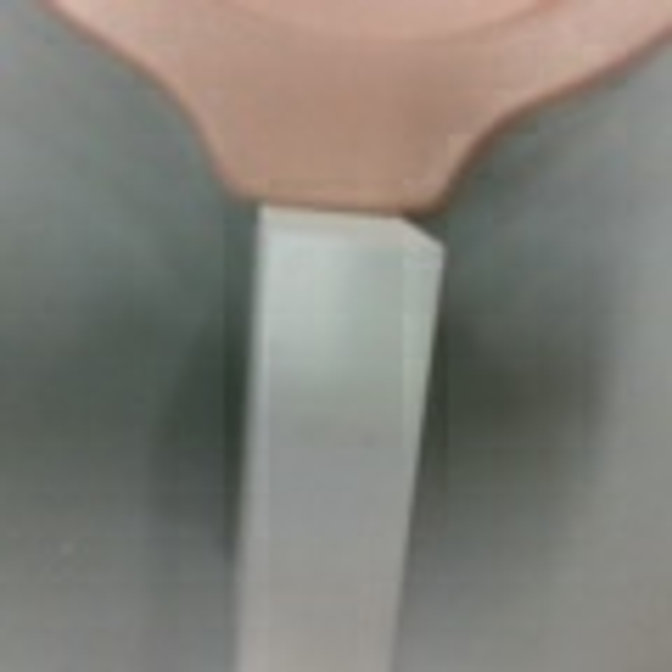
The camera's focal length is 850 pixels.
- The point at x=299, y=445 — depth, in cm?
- The depth is 10.3 cm.
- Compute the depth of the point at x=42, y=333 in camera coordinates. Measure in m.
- The camera is 0.131 m from the point at x=42, y=333.
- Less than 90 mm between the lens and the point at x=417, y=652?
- no
